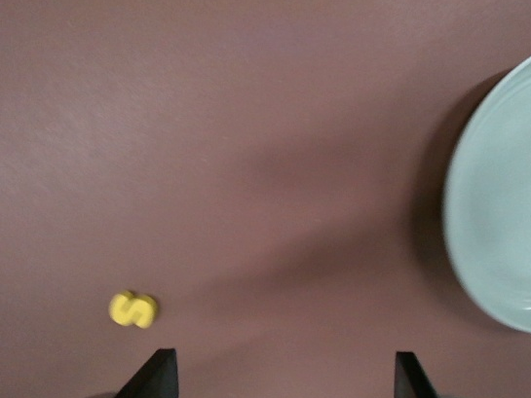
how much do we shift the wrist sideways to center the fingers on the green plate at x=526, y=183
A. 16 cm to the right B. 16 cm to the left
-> A
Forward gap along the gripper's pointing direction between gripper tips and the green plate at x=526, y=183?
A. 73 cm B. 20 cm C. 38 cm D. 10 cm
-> D
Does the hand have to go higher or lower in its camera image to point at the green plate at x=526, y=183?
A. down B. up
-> B
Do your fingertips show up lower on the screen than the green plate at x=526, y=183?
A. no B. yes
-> B
